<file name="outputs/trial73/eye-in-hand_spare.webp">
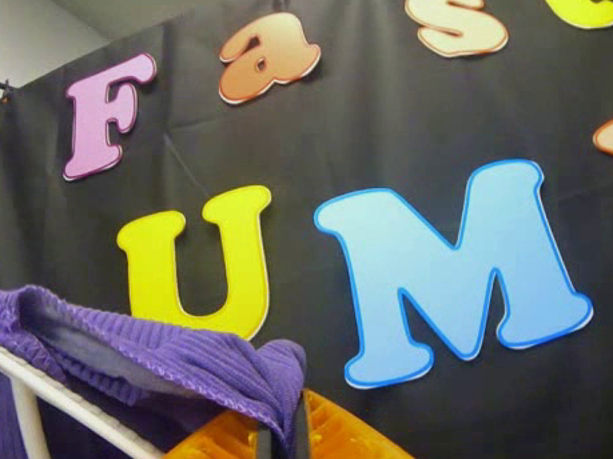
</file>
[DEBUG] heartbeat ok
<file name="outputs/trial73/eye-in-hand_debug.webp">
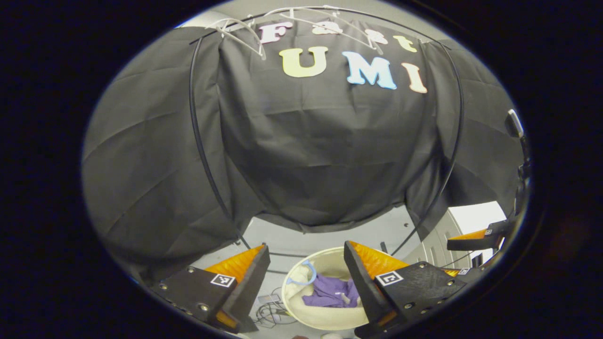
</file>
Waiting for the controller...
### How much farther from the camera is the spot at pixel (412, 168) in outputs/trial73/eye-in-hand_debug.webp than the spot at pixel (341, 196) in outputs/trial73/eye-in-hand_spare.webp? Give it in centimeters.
25.0

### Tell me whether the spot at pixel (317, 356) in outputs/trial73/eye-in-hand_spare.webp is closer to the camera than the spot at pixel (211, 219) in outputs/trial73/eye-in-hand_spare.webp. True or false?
True.

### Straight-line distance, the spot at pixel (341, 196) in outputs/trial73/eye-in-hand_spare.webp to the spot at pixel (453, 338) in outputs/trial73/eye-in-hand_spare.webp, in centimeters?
26.9

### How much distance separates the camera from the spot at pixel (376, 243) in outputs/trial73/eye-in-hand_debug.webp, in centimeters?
83.5

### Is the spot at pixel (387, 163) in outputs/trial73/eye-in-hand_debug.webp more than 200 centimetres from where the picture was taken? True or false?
False.

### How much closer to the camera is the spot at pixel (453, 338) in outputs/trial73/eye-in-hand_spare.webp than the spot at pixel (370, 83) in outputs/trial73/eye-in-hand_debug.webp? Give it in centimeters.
17.9

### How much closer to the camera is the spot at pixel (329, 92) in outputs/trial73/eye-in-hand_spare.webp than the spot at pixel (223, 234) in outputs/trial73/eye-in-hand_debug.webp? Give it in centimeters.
26.2

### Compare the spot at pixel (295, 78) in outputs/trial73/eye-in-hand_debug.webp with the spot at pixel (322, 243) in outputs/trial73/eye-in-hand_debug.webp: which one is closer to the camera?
spot at pixel (295, 78) in outputs/trial73/eye-in-hand_debug.webp

